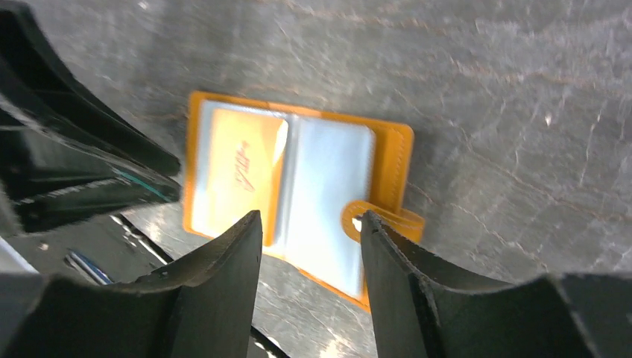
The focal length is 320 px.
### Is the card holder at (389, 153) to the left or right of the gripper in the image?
right

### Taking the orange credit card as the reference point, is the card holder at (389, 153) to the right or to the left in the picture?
right

